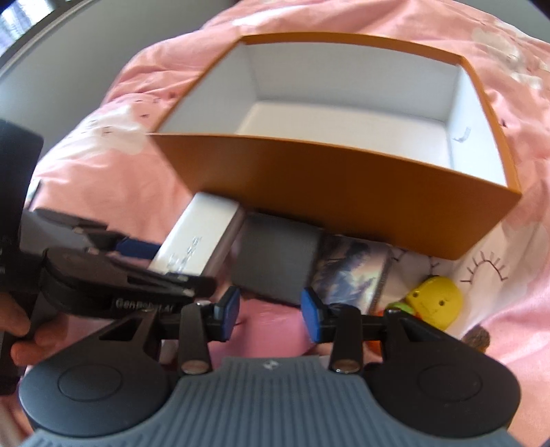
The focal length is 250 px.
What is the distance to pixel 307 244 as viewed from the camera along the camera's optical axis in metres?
0.222

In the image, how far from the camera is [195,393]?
0.148 feet

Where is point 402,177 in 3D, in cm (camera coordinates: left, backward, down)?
(-8.2, -14.4, -3.4)

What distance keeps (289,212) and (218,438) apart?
20.7 centimetres

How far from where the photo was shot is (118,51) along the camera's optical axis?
3.063ft

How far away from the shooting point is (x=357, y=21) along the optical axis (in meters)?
0.337

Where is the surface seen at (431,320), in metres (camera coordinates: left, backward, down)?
(-0.148, -0.193, 0.082)

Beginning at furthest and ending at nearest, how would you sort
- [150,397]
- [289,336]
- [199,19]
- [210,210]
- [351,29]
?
1. [199,19]
2. [351,29]
3. [210,210]
4. [289,336]
5. [150,397]

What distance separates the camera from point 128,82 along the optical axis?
0.425 meters

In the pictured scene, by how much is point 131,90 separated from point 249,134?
1.019 feet

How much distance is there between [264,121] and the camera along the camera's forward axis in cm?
34.4

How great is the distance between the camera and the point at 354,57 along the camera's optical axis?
0.256 metres

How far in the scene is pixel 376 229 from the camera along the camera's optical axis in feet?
0.685

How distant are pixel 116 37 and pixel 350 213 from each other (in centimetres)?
149.8

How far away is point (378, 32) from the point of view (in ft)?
1.070

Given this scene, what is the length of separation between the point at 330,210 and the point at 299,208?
0.028 meters

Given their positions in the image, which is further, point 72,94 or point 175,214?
point 72,94

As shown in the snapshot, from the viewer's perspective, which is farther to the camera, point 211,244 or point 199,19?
point 199,19

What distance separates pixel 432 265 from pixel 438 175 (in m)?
0.130

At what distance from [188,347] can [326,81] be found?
0.352 meters

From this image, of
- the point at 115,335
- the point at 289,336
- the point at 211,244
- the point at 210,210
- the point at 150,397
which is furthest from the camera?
the point at 210,210

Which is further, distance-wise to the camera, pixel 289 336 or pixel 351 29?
pixel 351 29

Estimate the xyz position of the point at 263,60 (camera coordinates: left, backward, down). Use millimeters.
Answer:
(11, -303, -239)
